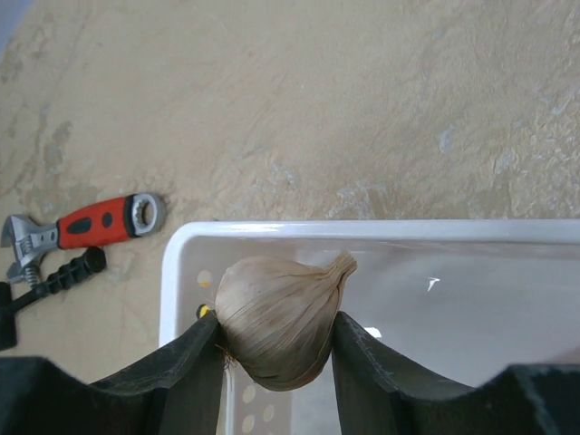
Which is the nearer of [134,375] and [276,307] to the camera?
[134,375]

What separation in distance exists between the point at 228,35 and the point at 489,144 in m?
0.184

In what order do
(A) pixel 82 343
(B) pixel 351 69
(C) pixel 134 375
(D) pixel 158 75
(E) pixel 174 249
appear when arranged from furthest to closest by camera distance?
(A) pixel 82 343
(D) pixel 158 75
(B) pixel 351 69
(E) pixel 174 249
(C) pixel 134 375

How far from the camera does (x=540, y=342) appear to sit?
0.156 m

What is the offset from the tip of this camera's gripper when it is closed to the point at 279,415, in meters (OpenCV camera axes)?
(-0.002, 0.068, 0.063)

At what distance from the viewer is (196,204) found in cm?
27.3

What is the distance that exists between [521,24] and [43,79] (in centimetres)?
43.8

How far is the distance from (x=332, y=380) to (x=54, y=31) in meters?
0.436

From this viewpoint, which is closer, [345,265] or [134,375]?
[134,375]

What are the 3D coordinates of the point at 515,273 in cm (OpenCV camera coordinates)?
(9.3, 2.3, 16.3)

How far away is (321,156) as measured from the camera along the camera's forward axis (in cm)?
22.1

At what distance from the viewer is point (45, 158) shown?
0.398 m

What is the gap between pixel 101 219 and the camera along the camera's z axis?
311mm

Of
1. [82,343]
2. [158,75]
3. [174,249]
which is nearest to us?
[174,249]

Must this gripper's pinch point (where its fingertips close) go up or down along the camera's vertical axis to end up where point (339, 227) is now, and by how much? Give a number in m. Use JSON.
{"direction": "up", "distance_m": 0.035}

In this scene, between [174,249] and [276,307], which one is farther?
[174,249]

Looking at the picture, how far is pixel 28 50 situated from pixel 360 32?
0.409 metres

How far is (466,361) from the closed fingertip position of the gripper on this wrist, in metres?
0.089

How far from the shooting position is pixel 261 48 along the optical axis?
0.819 feet

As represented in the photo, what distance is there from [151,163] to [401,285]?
0.690 feet

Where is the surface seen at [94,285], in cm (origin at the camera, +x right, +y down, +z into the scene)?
(-17.0, 5.9, 33.6)

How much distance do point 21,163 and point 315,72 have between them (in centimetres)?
37.3

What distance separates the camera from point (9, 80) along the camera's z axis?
0.459 meters

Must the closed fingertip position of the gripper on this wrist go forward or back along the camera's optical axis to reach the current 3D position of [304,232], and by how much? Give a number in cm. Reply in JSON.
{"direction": "back", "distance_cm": 1.9}

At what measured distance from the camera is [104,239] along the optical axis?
31.1 centimetres

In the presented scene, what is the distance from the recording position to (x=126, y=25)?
1.095ft

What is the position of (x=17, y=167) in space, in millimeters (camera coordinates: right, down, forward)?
(-306, -56, 434)
